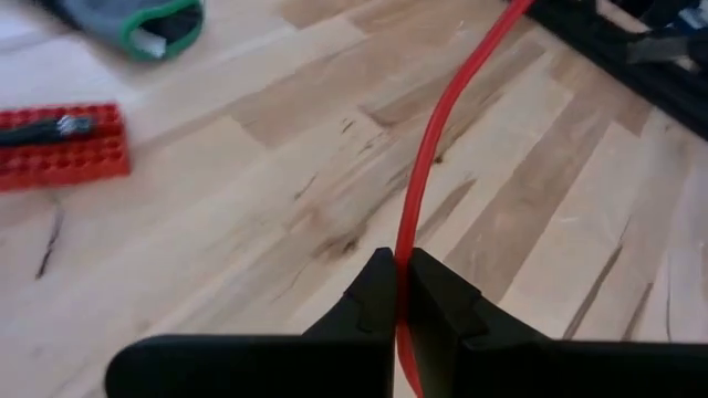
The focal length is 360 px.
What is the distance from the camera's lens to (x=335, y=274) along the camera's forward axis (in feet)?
0.692

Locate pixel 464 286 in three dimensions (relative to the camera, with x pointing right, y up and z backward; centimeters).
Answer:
(2.3, -1.8, -7.6)

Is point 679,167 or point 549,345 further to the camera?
point 679,167

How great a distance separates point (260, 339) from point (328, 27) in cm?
34.2

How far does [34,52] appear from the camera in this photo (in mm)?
235

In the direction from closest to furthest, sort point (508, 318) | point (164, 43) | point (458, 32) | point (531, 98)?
point (508, 318), point (164, 43), point (531, 98), point (458, 32)

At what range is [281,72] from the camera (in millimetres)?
283

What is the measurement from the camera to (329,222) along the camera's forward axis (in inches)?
8.93

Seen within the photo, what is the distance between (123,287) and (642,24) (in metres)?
0.684

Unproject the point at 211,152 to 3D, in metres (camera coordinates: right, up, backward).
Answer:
(-0.094, 0.033, -0.231)

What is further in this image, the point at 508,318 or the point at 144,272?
the point at 144,272

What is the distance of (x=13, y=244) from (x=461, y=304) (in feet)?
0.719

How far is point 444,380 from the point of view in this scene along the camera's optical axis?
2.55 inches

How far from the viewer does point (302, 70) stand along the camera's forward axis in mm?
291

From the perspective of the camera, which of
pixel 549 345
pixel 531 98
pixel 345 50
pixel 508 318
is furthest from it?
pixel 531 98

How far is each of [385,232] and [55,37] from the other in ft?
0.868

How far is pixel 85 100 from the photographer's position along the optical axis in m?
0.227

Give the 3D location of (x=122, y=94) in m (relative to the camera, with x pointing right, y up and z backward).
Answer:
(-0.157, 0.072, -0.236)

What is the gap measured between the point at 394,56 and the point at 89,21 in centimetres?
23.4

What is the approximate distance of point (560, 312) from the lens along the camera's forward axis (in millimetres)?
236

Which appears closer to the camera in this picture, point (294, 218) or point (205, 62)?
point (294, 218)

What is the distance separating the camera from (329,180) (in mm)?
243

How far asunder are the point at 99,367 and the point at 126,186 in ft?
0.318
